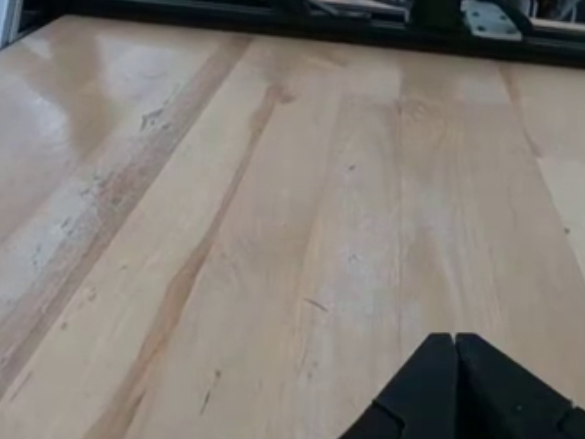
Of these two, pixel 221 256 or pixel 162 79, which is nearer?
pixel 221 256

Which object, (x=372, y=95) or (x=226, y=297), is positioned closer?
(x=226, y=297)

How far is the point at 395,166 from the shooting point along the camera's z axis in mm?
365

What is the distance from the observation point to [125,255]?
288 millimetres

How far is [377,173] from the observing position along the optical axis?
358 millimetres

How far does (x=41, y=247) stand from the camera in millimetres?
293

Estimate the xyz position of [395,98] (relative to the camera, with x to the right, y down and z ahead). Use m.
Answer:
(0.084, -0.097, 0.462)

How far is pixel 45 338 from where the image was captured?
242mm

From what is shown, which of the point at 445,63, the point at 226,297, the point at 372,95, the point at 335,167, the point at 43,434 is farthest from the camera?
the point at 445,63

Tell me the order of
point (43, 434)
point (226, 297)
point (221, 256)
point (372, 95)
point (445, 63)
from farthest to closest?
point (445, 63), point (372, 95), point (221, 256), point (226, 297), point (43, 434)

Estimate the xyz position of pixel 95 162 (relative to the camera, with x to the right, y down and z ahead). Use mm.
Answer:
(-112, -32, 364)

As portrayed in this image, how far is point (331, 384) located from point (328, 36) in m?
0.43

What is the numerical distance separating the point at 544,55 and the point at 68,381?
508 mm

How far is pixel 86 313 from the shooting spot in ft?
0.83

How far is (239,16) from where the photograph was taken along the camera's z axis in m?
0.58

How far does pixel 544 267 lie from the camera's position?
27.7 centimetres

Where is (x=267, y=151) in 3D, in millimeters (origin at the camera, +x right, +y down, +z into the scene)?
(-14, -43, 380)

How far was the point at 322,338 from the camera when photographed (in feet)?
0.78

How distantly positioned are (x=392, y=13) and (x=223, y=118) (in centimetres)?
26.3

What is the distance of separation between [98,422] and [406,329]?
4.80 inches

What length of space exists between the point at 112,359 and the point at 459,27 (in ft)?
1.53

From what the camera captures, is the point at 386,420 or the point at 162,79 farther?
the point at 162,79

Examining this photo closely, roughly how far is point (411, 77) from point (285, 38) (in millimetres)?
142
